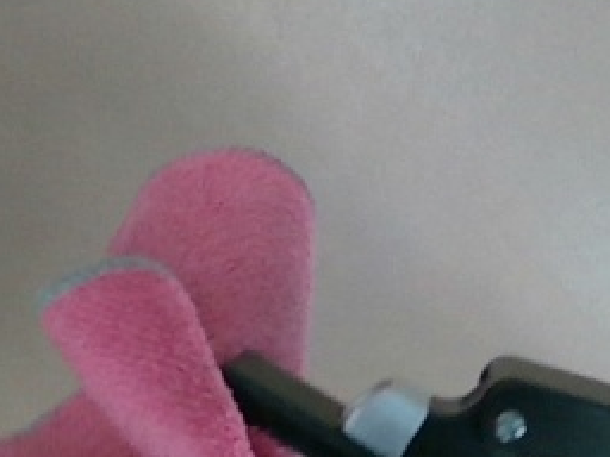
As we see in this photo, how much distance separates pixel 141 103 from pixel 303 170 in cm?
10.6

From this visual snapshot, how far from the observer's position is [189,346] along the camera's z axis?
6.35 inches

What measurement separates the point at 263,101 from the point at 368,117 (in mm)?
67

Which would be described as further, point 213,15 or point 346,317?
point 346,317

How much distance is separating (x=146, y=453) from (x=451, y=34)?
41.7 centimetres

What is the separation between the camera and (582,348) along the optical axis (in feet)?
2.341

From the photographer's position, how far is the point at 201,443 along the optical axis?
0.150 meters

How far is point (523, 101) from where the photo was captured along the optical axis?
0.574m

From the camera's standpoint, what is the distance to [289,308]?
19.3 centimetres

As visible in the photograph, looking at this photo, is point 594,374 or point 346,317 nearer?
point 346,317

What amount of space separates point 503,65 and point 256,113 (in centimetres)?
15.6

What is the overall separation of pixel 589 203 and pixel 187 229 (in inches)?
19.33

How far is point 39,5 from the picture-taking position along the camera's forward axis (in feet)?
1.457

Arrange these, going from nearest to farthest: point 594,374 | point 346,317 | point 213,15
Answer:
point 213,15, point 346,317, point 594,374

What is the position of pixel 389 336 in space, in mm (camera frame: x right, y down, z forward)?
(58, 74, 634)

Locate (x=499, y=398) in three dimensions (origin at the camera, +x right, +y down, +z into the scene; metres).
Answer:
(0.037, 0.033, 0.177)

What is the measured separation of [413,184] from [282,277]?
0.388 metres

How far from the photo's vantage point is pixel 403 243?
0.598 metres

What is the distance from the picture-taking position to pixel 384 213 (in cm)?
58.0

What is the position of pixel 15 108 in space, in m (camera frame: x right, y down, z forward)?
(-0.146, -0.061, 0.464)

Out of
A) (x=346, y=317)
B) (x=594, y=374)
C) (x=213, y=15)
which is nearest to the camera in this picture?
(x=213, y=15)

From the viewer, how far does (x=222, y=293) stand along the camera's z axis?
0.621 ft
